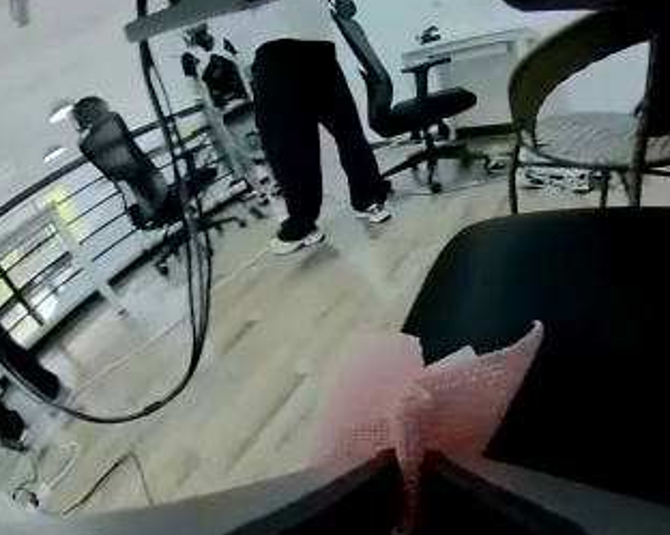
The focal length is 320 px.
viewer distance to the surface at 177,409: 1.0 meters
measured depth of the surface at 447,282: 0.2 meters
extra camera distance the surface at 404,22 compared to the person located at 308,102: 1.0 meters
